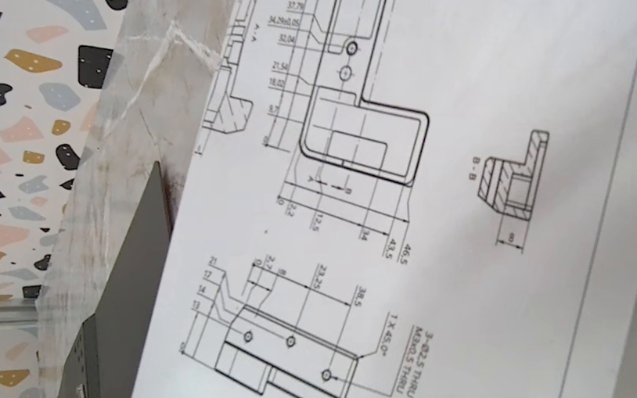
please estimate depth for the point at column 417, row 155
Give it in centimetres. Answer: ~15.6 cm
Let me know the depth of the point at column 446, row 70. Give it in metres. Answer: ~0.150 m
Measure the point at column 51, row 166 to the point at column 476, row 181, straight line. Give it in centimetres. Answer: ~69.4 cm
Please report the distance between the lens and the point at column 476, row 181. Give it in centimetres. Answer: ~13.6 cm
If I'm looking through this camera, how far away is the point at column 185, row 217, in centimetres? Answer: ~23.8 cm
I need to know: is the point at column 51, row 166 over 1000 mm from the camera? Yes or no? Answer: no
